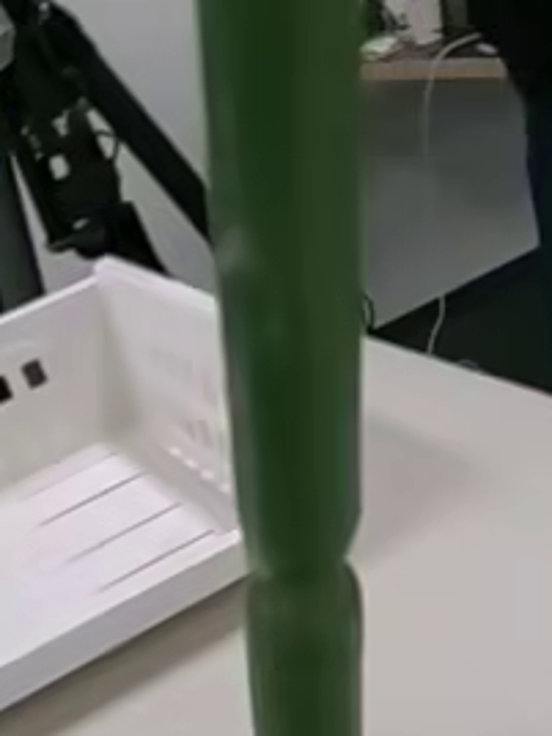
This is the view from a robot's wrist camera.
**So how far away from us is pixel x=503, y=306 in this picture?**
266.3 cm.

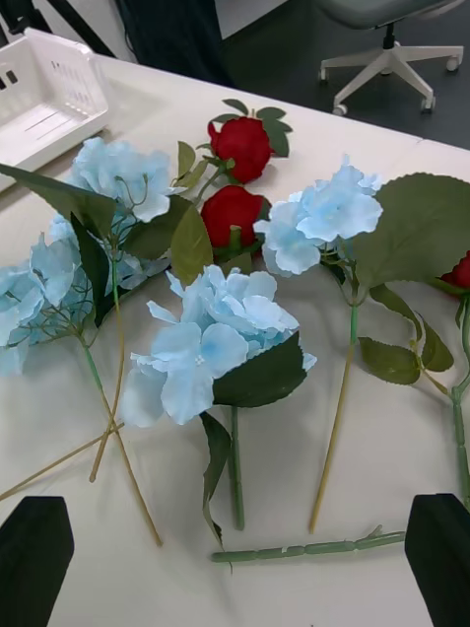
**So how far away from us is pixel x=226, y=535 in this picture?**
26.9 cm.

